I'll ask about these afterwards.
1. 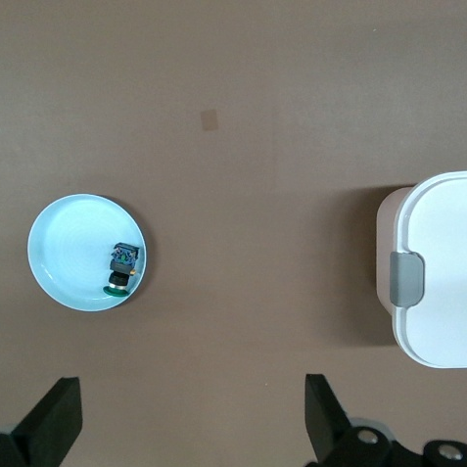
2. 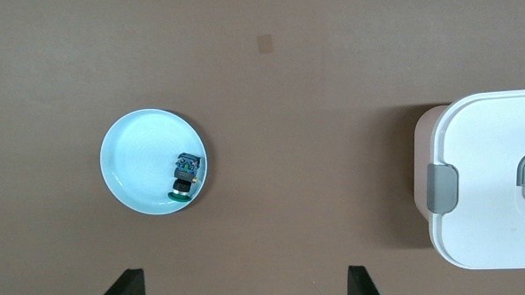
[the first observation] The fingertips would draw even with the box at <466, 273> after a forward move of 27.2 centimetres.
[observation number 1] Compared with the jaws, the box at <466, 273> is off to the right.
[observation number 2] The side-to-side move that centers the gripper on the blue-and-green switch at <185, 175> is 13.2 centimetres left.
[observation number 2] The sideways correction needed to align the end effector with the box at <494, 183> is 29.8 centimetres right.
